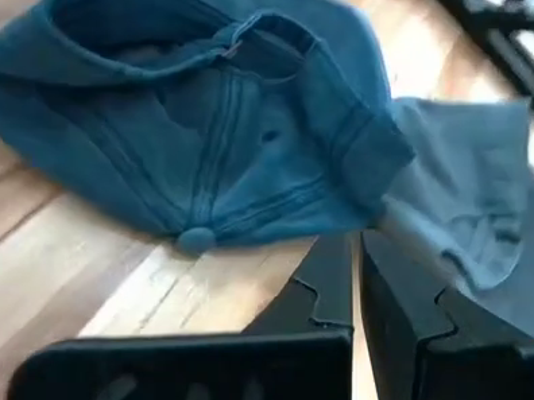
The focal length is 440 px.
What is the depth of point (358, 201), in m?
0.250
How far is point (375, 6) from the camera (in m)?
0.405
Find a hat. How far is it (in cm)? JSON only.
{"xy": [186, 111], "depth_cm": 22.0}
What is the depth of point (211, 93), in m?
0.231
